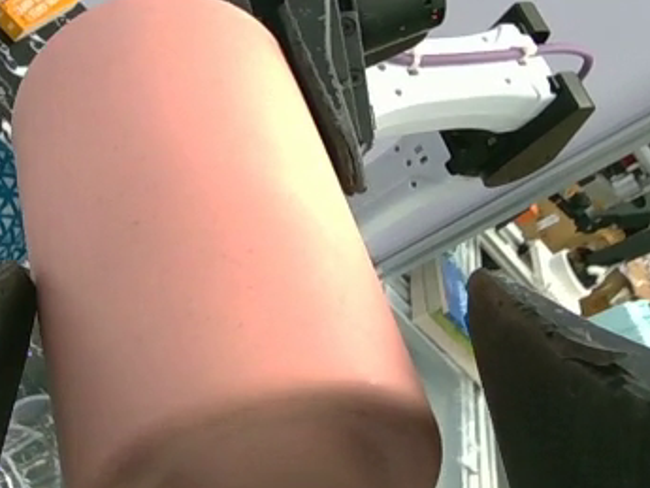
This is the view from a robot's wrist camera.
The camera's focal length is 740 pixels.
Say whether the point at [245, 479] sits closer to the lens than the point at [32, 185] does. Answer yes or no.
Yes
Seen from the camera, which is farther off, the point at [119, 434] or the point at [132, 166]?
The point at [132, 166]
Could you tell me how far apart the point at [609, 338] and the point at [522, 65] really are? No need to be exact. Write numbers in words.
Sixteen inches
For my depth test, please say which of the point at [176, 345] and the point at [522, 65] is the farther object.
The point at [522, 65]
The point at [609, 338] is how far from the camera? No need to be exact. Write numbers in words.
Four inches
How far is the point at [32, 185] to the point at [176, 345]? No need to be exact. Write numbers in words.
Three inches
